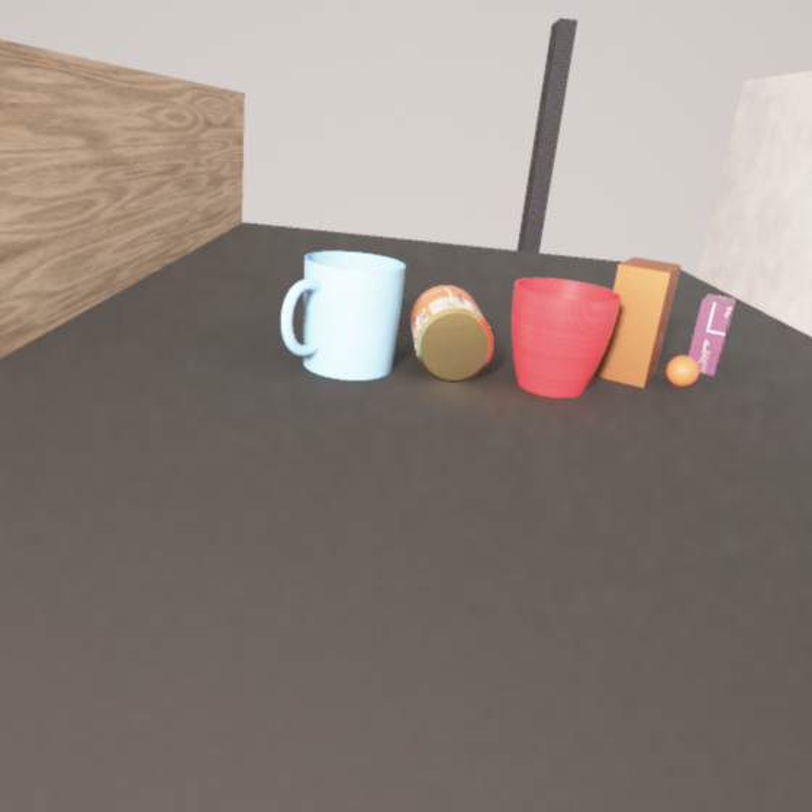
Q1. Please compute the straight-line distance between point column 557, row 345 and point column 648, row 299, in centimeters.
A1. 13.0 cm

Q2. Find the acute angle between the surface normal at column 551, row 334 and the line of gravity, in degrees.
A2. 83°

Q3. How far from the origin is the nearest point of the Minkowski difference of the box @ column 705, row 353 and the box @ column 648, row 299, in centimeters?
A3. 4.8 cm

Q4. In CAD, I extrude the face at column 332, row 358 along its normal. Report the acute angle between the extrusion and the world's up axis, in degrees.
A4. 86°

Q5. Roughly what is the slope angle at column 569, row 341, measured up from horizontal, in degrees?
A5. 82°

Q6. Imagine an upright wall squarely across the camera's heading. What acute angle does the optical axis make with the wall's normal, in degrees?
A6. 21°

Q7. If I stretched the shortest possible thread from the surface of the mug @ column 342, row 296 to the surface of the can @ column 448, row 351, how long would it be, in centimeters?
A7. 1.7 cm

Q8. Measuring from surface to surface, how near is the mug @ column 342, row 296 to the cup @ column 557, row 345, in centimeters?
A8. 10.6 cm

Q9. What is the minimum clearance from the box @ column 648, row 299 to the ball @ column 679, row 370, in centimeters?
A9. 1.3 cm

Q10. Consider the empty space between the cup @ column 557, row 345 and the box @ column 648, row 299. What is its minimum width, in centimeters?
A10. 2.4 cm

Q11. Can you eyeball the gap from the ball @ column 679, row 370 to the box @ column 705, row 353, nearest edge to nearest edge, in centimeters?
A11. 5.3 cm

